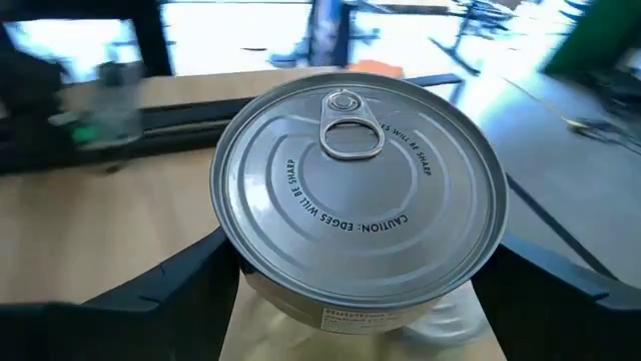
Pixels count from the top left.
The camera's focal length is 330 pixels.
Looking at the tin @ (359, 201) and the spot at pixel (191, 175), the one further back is the spot at pixel (191, 175).
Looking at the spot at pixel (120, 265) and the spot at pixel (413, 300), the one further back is the spot at pixel (120, 265).
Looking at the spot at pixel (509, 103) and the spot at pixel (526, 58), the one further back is the spot at pixel (526, 58).
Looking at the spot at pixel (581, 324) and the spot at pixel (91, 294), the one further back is the spot at pixel (91, 294).
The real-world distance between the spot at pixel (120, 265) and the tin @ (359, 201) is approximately 0.292m.
